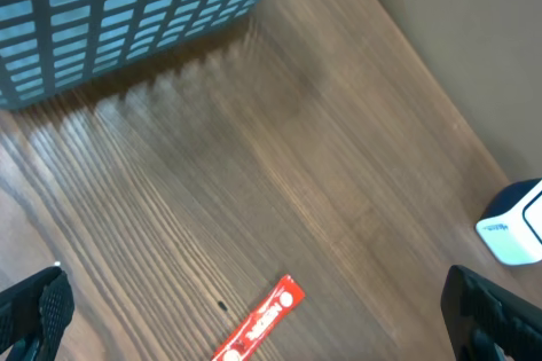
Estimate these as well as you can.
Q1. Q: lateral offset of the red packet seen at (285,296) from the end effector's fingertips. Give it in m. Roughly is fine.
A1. Right: 0.03 m

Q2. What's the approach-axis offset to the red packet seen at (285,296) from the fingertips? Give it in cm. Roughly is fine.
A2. 23 cm

